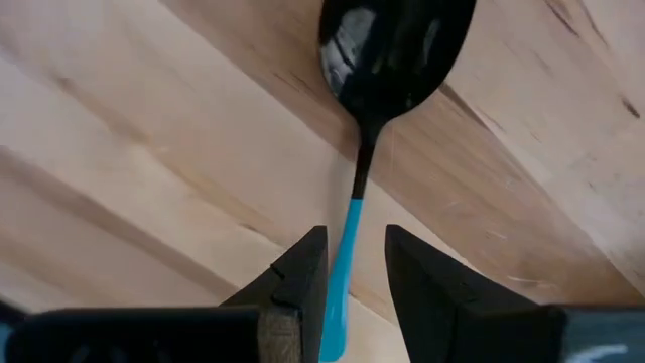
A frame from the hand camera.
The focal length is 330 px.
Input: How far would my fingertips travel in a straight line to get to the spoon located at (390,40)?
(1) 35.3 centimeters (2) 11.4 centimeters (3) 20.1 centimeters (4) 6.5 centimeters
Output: (4)
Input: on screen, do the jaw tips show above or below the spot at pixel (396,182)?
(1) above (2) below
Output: (2)
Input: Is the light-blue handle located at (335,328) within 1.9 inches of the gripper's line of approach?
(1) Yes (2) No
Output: (2)
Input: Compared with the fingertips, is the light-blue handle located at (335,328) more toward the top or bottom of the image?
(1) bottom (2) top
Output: (1)
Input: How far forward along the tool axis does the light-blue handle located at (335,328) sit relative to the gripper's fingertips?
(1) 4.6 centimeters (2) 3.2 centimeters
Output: (1)
